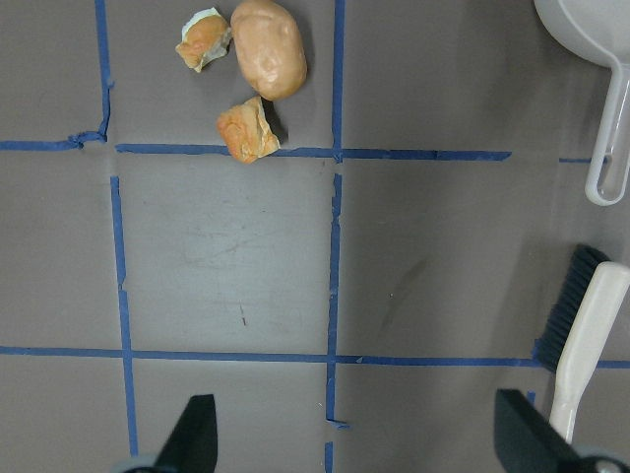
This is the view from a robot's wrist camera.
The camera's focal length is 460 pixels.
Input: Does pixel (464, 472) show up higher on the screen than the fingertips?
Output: No.
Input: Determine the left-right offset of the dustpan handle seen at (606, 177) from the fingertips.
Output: Something like 25.0 cm right.
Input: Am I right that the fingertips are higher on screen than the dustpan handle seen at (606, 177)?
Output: No.
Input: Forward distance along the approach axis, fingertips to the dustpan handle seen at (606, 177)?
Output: About 26.9 cm along the axis.
